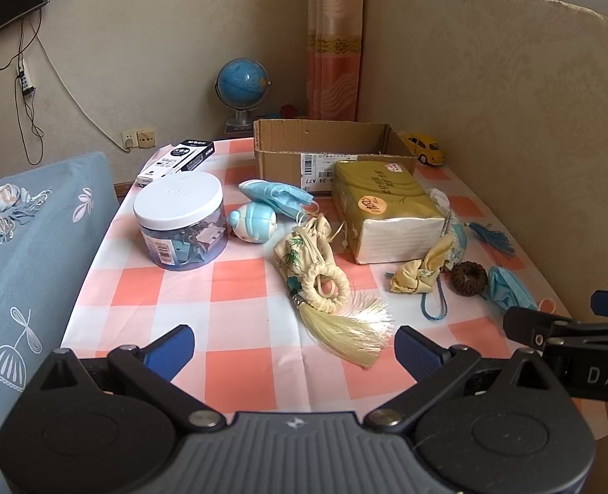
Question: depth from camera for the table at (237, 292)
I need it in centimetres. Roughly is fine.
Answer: It's roughly 29 centimetres from the lens.

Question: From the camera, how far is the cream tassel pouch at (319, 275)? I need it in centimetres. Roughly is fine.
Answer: Maybe 28 centimetres.

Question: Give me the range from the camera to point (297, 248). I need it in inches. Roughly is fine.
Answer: About 12 inches from the camera.

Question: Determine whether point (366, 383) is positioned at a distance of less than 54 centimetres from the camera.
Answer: Yep.

